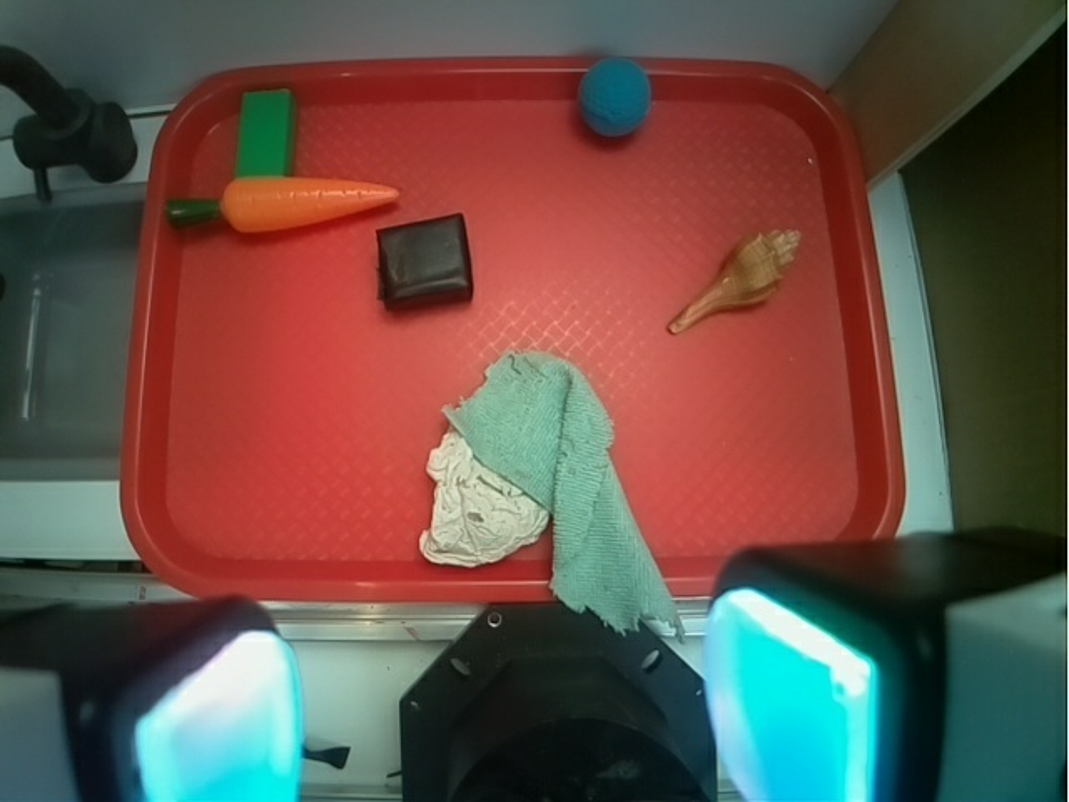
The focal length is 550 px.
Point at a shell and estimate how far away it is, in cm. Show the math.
Location: (739, 279)
Edges: (720, 269), (759, 303)
Span in the image = sqrt((759 - 720)^2 + (303 - 269)^2) = 52 px
Actual span ≈ 2.9 cm
Depth = focal length * actual span / span in the image = 550 * 2.9 / 52 = 30.7 cm
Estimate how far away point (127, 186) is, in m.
0.322
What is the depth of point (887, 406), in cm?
29.5
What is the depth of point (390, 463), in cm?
30.2
